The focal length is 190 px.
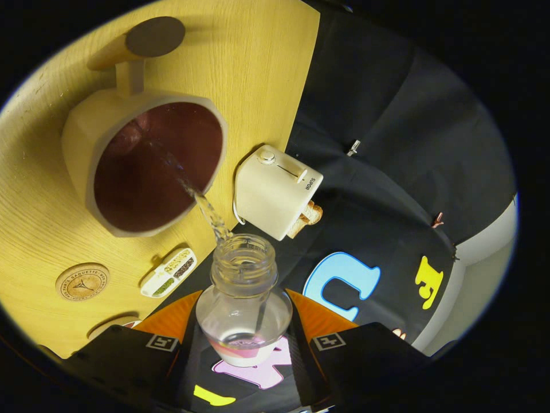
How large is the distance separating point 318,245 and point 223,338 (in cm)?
60.3

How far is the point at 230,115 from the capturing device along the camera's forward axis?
0.255m

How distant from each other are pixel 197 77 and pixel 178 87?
3.0 centimetres

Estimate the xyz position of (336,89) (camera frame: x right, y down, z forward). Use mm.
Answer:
(329, -652, 711)

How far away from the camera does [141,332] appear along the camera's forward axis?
0.052 metres

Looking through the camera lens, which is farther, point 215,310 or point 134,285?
point 134,285

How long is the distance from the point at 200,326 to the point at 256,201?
1.015ft

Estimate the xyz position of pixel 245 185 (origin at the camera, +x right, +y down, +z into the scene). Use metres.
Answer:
(-0.057, -0.047, 0.360)

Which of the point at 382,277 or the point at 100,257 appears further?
the point at 382,277

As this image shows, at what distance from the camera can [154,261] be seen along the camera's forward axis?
28.2 centimetres

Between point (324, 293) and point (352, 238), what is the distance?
10.64 inches

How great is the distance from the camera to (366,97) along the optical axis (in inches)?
26.60

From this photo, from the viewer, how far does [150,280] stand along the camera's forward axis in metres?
0.267

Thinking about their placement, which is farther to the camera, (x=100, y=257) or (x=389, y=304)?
(x=389, y=304)

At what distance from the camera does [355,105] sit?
2.392ft

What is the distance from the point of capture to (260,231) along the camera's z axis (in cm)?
63.7

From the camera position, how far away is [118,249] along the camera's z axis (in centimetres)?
18.0

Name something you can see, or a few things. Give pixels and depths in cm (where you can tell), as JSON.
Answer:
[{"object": "wooden table", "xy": [30, 229]}, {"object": "tilted bottle", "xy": [243, 298], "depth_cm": 8.9}, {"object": "small flat packet", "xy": [169, 272]}, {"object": "cup", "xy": [145, 166]}, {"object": "round coaster", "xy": [83, 281]}]
